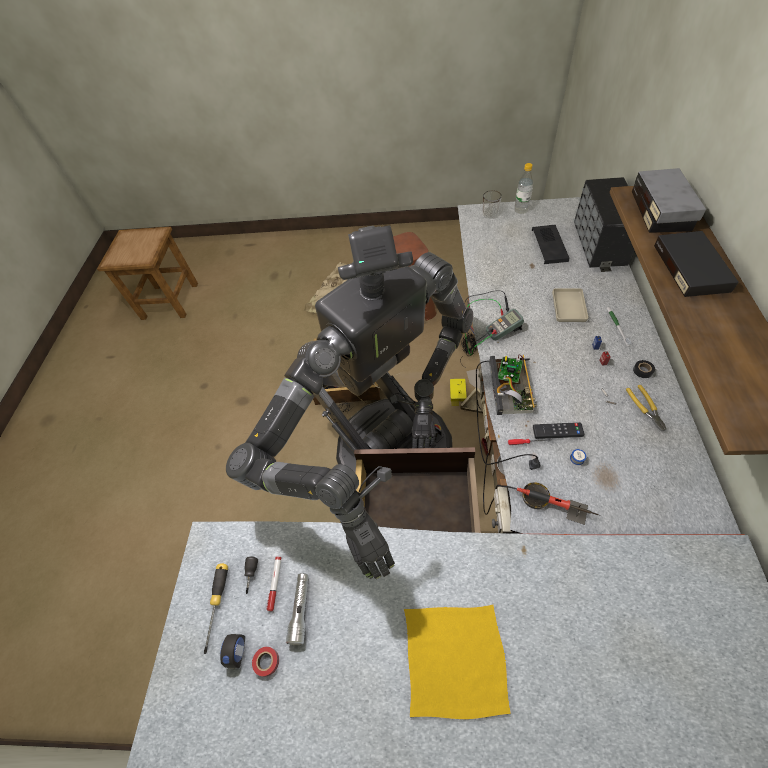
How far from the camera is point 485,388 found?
1570 mm

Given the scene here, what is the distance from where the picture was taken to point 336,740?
103.6 cm

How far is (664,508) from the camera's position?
1284mm

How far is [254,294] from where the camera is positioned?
10.061 ft

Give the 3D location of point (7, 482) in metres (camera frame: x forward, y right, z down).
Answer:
(2.410, -1.970, 0.515)

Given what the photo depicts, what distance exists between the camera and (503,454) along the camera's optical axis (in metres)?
1.424

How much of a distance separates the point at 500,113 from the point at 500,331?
5.895 feet

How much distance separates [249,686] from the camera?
111.2 cm

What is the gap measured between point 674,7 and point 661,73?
6.99 inches

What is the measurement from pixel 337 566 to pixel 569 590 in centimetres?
60.3

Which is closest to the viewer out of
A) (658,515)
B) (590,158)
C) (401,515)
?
(658,515)

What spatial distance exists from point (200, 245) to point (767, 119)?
3.289 meters

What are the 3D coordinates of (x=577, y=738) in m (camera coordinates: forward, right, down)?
(0.998, 0.419, 0.768)

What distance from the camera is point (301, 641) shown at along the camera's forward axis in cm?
112.8

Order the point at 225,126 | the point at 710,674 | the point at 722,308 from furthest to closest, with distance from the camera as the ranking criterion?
the point at 225,126 > the point at 722,308 > the point at 710,674

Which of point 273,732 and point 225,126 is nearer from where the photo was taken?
point 273,732

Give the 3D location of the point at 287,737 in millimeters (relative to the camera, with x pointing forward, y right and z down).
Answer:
(1048, -219, 804)

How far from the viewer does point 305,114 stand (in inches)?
108.96

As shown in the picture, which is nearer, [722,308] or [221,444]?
[722,308]

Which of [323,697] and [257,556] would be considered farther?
[257,556]

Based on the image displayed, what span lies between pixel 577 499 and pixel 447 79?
2416mm

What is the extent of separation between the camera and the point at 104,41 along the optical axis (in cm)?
248.9

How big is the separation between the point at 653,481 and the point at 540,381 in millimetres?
447
